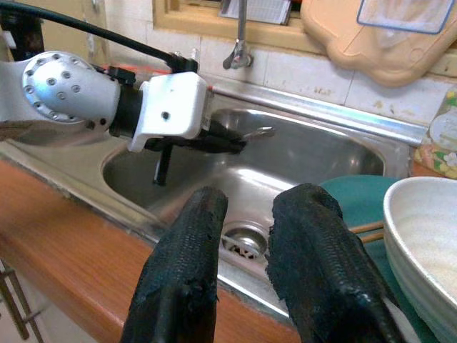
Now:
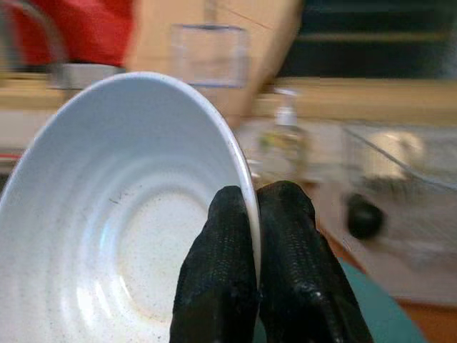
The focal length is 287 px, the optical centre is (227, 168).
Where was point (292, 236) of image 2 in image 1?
on the gripper
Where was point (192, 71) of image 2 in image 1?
[381, 10]
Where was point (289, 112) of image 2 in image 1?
out of view
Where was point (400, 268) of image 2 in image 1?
out of view
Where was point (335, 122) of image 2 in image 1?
out of view
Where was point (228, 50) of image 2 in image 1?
out of view
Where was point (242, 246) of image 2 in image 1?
on the gripper
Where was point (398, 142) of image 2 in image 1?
out of view
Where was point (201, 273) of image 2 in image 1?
on the gripper
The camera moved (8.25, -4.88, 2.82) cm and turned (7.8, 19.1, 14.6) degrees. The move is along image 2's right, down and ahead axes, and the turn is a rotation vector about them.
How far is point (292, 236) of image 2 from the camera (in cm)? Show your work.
Match in image 1: it moves with the camera, so can't triangulate
Depth ~ 6.3 cm
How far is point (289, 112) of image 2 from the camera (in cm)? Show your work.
Match in image 1: out of view, so can't triangulate
Depth ~ 45.1 cm
